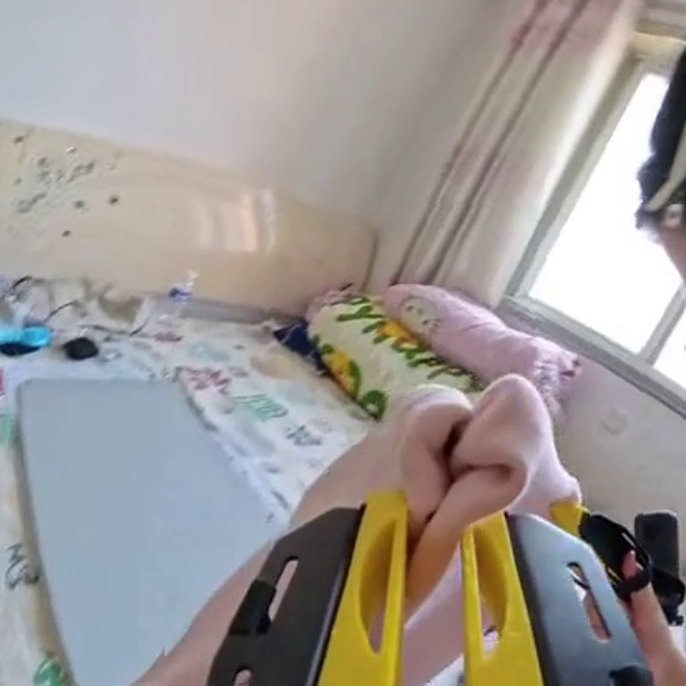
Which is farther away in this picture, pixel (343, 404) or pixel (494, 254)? pixel (494, 254)
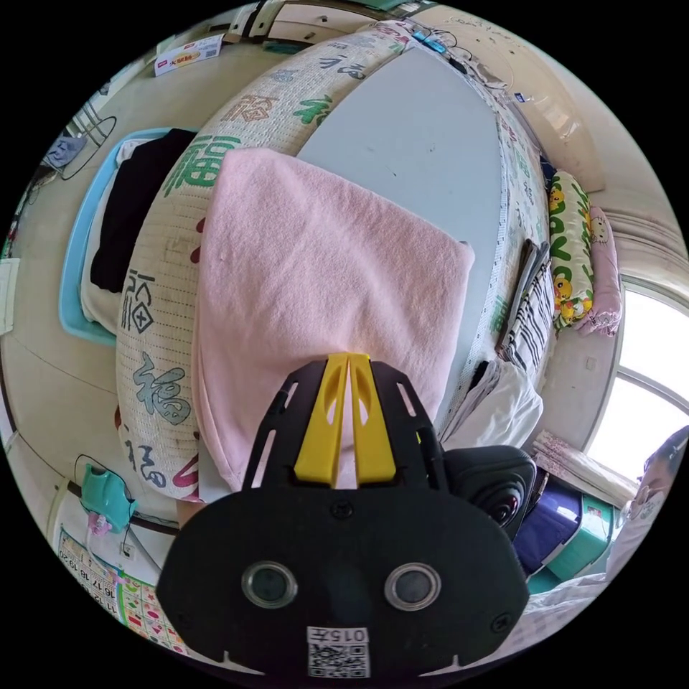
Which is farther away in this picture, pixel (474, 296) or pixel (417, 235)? pixel (474, 296)
